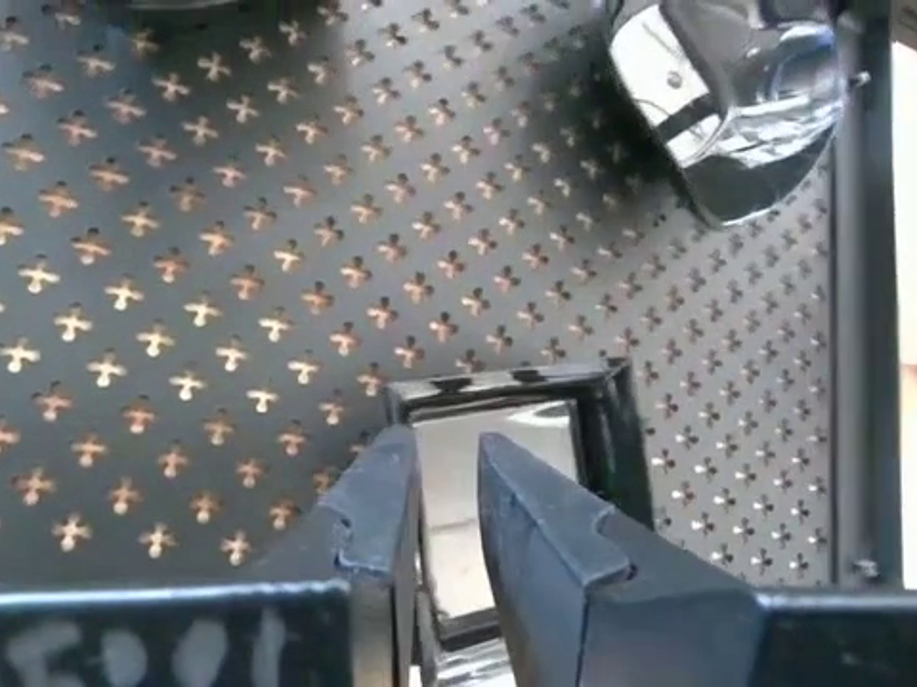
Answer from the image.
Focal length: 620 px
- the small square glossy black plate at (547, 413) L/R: right
